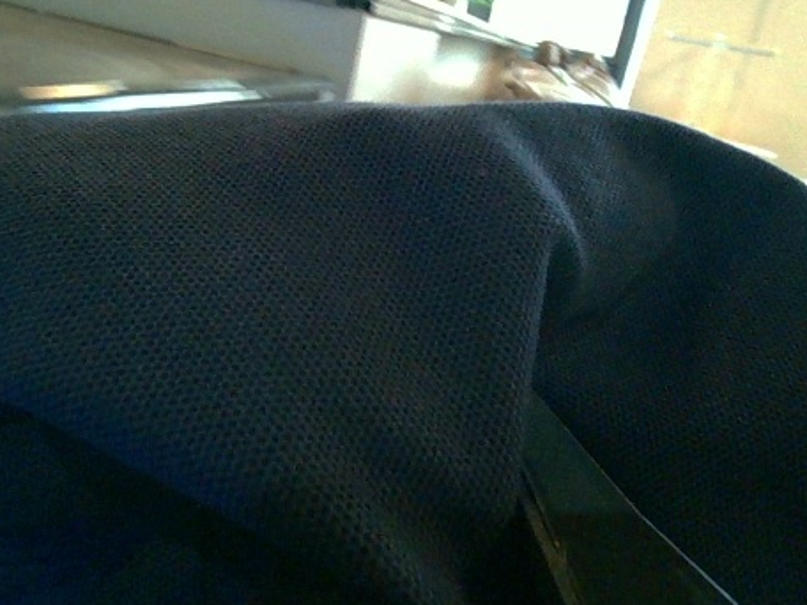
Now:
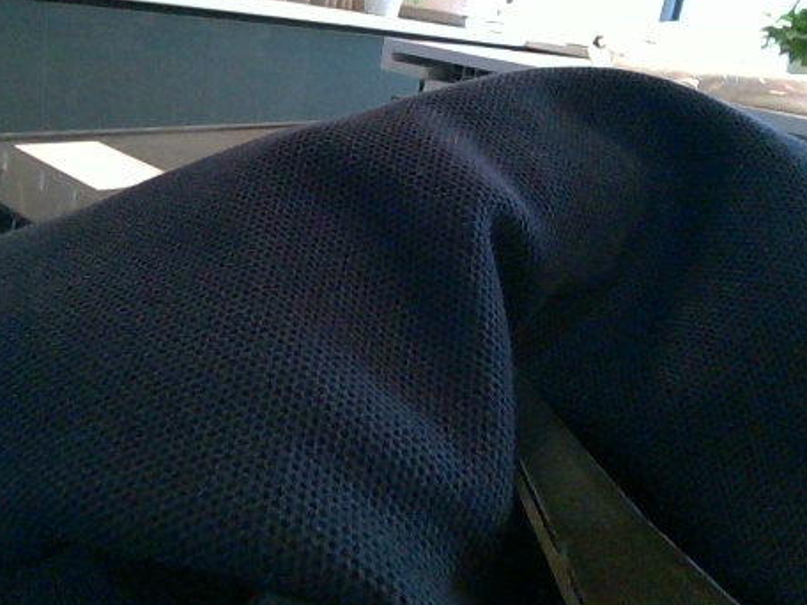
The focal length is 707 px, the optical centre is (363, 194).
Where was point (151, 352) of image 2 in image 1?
on the gripper
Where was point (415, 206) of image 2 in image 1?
moved
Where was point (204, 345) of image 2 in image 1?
on the gripper
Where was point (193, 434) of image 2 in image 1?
on the gripper
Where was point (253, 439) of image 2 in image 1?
on the gripper
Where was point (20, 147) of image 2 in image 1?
out of view
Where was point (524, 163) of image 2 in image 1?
on the gripper
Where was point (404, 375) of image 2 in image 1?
on the gripper
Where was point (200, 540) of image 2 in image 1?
on the gripper
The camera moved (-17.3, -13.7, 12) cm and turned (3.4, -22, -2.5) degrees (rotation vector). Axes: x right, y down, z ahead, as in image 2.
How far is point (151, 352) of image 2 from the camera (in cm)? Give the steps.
In image 1: it moves with the camera, so can't triangulate
Estimated depth ≈ 6.5 cm
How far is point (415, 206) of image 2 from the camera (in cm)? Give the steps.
In image 1: it moved, so can't triangulate
Estimated depth ≈ 7.4 cm
